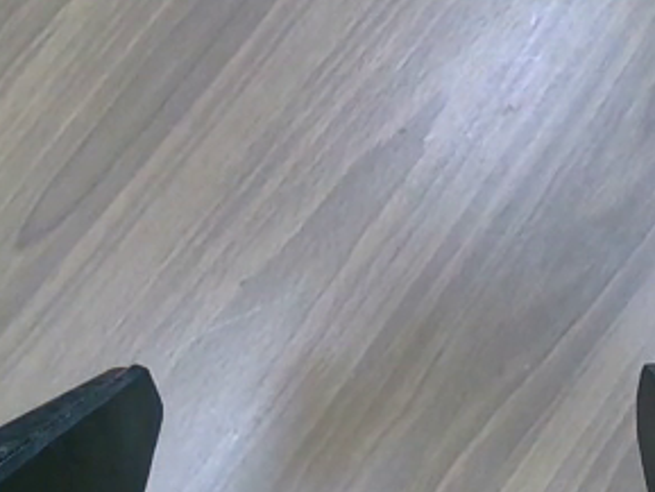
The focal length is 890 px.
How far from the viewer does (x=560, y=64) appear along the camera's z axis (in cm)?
30.5

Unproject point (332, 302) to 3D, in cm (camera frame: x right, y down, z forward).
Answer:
(0.2, 1.9, 30.1)

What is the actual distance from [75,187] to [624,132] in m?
0.189

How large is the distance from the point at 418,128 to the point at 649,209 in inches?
3.33

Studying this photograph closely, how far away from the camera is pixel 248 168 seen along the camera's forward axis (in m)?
0.308

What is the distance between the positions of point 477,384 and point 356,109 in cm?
10.2

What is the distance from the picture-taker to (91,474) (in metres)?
0.128

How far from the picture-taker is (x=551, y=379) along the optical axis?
0.292 meters

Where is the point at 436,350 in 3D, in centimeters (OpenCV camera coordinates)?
(3.7, 3.5, 29.6)

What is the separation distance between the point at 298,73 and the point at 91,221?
0.086m

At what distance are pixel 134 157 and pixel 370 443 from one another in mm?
125

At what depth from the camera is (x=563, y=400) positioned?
0.954ft

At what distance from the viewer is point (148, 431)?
0.154m

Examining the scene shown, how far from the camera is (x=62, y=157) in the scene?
0.314 metres

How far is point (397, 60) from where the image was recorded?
30.9 centimetres

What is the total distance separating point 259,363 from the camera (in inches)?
11.81

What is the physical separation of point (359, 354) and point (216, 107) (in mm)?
97

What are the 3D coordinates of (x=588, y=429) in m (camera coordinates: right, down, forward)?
(0.088, 0.062, 0.289)
